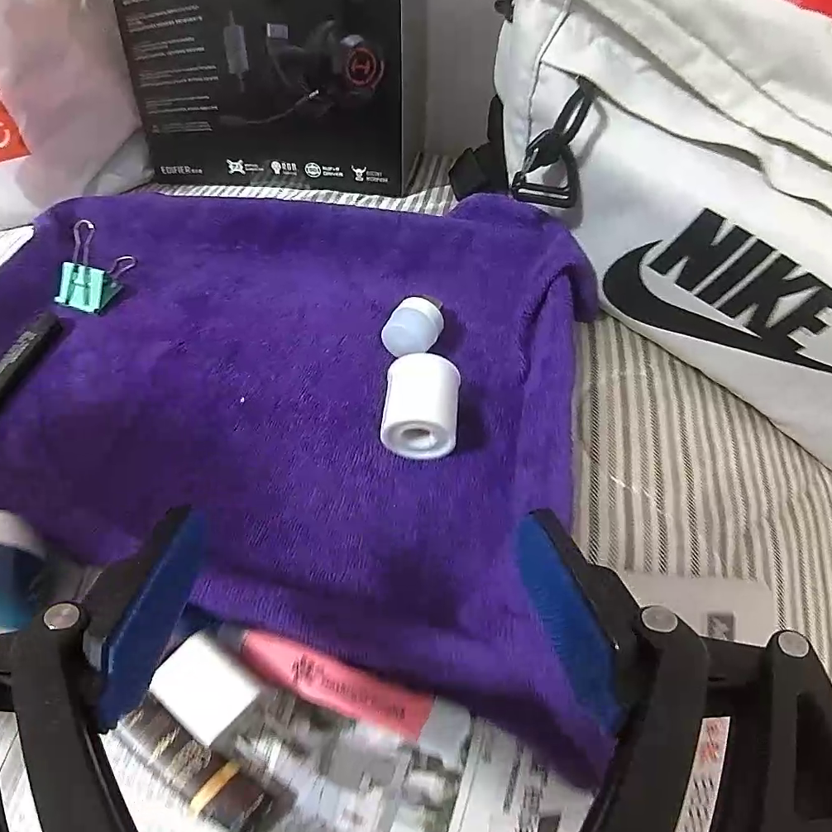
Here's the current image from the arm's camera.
Would the plain white cylindrical cap at pixel (421,406) make it through a 60 millimetres-wide passage? Yes or no?
=> Yes.
Determine the length of the plain white cylindrical cap at pixel (421,406). Roughly is fine. Spell it out.
=> Forty-two millimetres.
How far does the camera sit from the plain white cylindrical cap at pixel (421,406)? Roughly is fine. Spell it out.
=> One hundred eighty-five millimetres.
